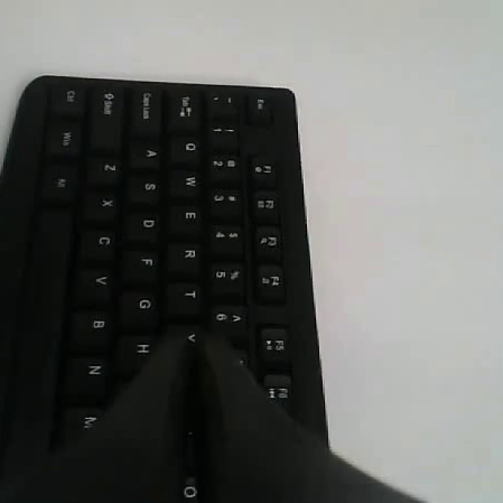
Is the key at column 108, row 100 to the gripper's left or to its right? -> Measured against the claw, the key at column 108, row 100 lies left.
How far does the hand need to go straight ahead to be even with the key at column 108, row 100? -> The forward distance from the fingertips along the approach axis to the key at column 108, row 100 is 17.8 cm.
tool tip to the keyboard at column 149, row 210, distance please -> The keyboard at column 149, row 210 lies roughly 14.1 cm from the fingertips.
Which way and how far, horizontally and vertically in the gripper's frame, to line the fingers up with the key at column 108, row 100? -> To center the key at column 108, row 100 on the tool axis, the gripper moves 3.7 cm left and 4.6 cm up.
